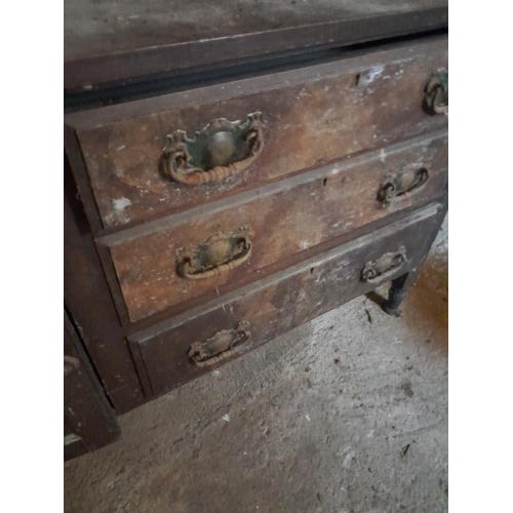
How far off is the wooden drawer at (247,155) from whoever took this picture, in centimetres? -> around 75.5 cm
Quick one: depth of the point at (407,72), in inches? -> around 32.2 in
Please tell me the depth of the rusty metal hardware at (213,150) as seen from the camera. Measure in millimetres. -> around 730 mm
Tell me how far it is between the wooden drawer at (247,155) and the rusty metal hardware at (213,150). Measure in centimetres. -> around 4.4 cm
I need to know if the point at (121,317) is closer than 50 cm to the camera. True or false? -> false
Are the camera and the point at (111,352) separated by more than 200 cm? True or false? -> false
